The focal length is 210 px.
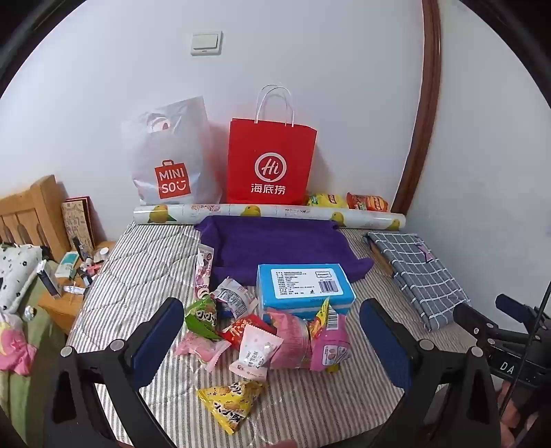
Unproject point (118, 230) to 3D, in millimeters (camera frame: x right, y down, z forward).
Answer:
(-615, -37, 693)

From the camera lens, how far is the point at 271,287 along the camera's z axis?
32.7cm

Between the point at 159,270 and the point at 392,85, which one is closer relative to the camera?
the point at 159,270

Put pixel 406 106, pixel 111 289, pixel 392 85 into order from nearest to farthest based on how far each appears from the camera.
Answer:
pixel 111 289
pixel 392 85
pixel 406 106

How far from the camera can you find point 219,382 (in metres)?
0.236

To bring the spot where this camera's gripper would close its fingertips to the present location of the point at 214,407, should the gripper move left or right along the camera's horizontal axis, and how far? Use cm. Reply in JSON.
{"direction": "left", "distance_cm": 6.8}

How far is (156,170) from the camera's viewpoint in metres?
0.473

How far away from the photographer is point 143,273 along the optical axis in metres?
0.380

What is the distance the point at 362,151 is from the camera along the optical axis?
2.181 ft

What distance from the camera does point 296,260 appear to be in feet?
1.553

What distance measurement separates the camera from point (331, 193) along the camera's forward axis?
74.8 cm

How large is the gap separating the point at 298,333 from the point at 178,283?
245 mm

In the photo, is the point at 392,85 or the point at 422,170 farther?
the point at 422,170

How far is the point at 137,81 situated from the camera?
0.410 metres

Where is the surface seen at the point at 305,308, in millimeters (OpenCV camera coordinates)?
(53, 109, 321)

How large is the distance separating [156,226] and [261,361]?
1.481 feet

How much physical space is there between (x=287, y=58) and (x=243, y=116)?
0.234 metres

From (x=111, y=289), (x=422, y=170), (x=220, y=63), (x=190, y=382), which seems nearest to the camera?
(x=190, y=382)

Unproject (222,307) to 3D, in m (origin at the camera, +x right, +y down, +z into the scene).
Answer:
(-0.078, 0.109, 0.320)

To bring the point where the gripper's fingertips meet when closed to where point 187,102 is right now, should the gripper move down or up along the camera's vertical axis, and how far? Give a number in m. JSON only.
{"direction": "up", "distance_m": 0.343}

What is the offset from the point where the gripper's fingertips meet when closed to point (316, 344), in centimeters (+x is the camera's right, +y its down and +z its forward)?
(5.9, 10.4, 12.3)

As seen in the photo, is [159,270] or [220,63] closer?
[159,270]

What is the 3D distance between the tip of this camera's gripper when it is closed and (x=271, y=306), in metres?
0.187

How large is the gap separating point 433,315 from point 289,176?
0.505 metres

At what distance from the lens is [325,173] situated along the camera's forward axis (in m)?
0.703

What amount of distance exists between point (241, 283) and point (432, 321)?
0.399 meters

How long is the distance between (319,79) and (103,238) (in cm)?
101.4
